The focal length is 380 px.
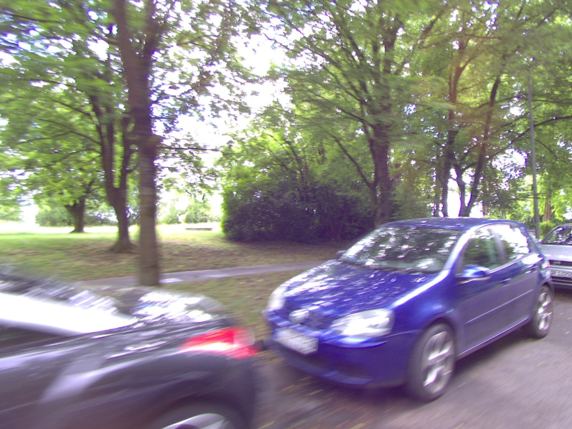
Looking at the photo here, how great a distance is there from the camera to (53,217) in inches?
1749

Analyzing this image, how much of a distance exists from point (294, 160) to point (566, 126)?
11.7m

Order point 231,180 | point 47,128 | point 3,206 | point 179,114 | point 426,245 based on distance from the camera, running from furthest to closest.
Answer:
point 3,206 > point 231,180 > point 47,128 > point 179,114 > point 426,245

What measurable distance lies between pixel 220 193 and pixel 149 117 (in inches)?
442

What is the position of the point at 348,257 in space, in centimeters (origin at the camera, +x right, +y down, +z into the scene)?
(78, 52, 464)

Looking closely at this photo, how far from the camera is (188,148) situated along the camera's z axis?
48.3 ft

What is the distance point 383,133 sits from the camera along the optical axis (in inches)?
343

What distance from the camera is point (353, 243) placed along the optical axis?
4698 mm

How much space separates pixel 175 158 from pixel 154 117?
12.5 meters

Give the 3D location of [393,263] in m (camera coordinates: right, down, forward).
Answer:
(1.52, 0.66, 5.24)

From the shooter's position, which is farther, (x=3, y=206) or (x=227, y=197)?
(x=3, y=206)

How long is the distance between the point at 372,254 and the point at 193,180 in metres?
13.6

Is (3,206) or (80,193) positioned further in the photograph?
(3,206)

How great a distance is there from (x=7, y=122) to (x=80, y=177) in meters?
3.61

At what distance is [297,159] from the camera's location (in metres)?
18.4

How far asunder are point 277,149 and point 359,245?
564 inches

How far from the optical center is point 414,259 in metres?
5.18

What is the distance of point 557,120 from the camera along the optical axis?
1261cm

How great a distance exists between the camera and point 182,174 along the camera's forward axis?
17.9 m

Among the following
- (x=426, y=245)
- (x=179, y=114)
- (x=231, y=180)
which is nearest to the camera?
(x=426, y=245)

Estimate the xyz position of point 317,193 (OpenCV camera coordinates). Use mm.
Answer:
(1777, -1137, 20612)

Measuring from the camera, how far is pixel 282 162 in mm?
19629

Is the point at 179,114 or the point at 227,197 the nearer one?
the point at 179,114
